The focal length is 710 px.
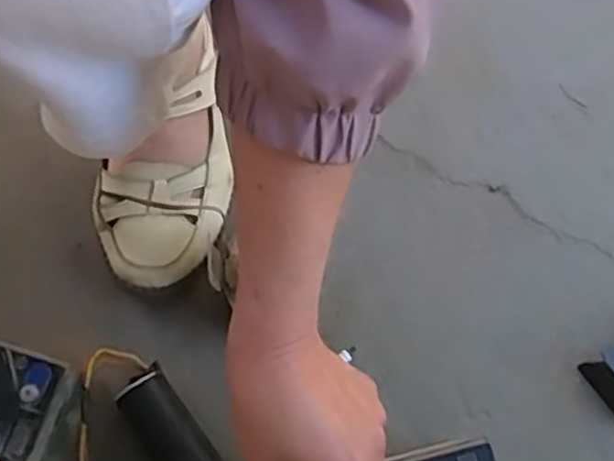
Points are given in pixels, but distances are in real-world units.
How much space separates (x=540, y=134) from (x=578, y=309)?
15.2 cm

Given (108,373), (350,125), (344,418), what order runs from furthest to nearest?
(108,373)
(344,418)
(350,125)

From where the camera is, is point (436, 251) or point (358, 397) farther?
point (436, 251)

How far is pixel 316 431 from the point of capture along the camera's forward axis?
1.181 feet

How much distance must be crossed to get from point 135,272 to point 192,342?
67 mm

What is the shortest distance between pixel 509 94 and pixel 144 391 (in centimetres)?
38.4

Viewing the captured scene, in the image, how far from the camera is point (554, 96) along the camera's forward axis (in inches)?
24.07

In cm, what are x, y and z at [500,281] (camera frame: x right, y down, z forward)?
(15.9, 4.2, 57.6)

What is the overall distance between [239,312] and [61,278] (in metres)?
0.25

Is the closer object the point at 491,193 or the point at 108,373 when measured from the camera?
the point at 108,373

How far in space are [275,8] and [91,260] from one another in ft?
1.07

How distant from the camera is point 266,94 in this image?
32.2cm

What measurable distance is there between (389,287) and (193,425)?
182mm

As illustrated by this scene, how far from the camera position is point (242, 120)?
0.34 metres

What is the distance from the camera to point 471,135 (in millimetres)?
599

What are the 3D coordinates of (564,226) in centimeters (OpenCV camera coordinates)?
(21.4, -0.3, 58.0)

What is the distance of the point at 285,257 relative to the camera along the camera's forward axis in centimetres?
35.0

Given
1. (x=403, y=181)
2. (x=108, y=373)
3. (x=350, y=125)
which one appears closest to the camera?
(x=350, y=125)

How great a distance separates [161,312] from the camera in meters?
0.55

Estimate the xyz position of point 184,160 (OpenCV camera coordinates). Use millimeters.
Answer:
(-92, -52, 536)

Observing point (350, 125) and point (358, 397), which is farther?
point (358, 397)

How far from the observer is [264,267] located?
0.35 m

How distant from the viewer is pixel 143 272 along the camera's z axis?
0.52 metres
